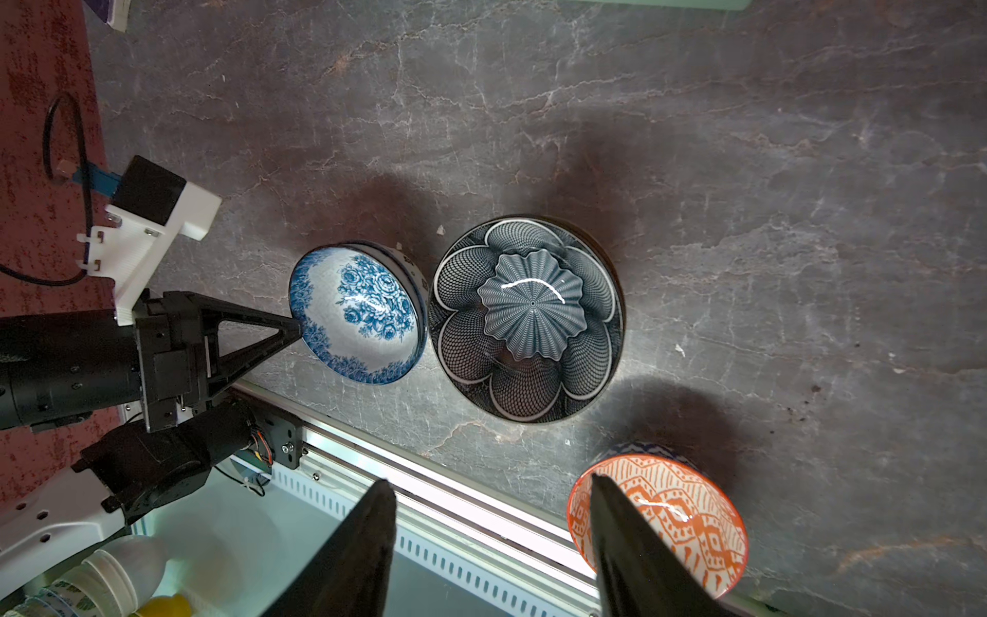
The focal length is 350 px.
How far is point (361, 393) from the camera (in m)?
0.395
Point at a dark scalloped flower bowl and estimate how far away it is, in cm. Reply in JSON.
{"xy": [528, 318], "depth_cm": 24.1}
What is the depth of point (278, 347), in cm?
28.5
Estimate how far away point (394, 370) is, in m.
0.301
